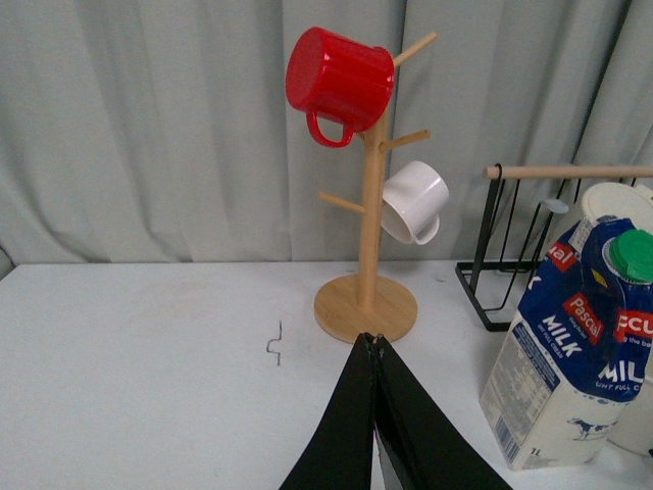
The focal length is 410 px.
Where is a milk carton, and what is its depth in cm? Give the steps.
Position in the image: (567, 372)
Edges: (513, 320), (642, 374)
Size in pixels = √((642 - 513)² + (374 - 320)²) = 140 px
Physical size ≈ 9.5 cm
Distance from the camera = focal length · physical size / size in pixels = 410 · 9.5 / 140 = 27.8 cm
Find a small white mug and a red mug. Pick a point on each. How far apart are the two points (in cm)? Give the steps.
Small white mug: pixel (415, 193), depth ≈ 42.3 cm
Red mug: pixel (339, 77), depth ≈ 31.0 cm
Gap across the image ≈ 11.1 cm
Depth gap = 42.3 - 31.0 = 11.3 cm
Distance = √(gap across the image² + depth gap²) = √(11.1² + 11.3²) = 15.8 cm
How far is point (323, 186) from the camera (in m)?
0.501
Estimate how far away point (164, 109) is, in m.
0.439
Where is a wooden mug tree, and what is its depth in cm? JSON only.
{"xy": [363, 301], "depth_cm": 48.2}
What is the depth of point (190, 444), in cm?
35.2
